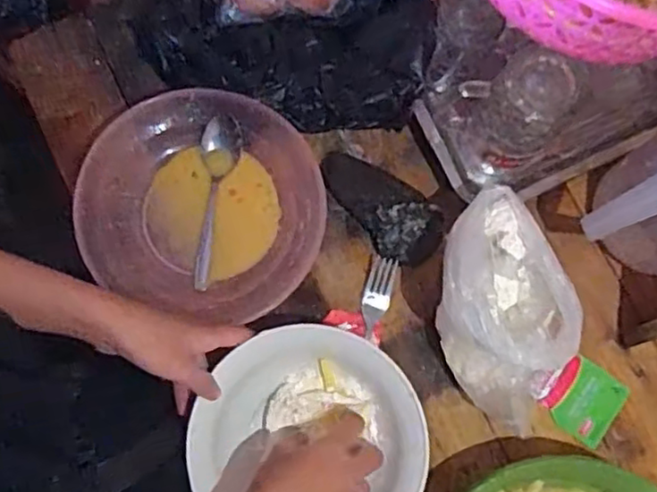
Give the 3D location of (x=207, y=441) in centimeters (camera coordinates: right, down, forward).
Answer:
(-9.9, 15.9, 52.3)

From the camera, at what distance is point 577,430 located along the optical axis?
59.7cm

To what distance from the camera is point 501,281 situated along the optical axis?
21.95 inches

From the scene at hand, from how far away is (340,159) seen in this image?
2.112ft

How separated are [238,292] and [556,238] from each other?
0.31 metres

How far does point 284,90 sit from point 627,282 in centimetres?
36.6

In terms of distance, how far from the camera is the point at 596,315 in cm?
62.8

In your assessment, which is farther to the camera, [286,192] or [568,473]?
[286,192]

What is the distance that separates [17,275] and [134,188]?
19.1cm

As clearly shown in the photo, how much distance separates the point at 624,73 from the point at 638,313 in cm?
22.0

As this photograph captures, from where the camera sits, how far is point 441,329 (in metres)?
0.58

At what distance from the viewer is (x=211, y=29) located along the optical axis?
2.058ft

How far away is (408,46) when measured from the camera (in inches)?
23.33

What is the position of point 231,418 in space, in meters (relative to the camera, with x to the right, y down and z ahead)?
(-0.084, 0.147, 0.553)

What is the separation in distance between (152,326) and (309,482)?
0.536 feet

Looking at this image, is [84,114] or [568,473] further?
[84,114]

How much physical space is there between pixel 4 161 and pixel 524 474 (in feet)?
4.25

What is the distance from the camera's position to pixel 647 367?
2.037 ft

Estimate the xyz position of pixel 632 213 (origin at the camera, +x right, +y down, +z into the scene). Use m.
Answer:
(0.213, -0.023, 0.478)

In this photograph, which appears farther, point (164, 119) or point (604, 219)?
point (164, 119)

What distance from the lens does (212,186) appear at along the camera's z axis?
618 mm
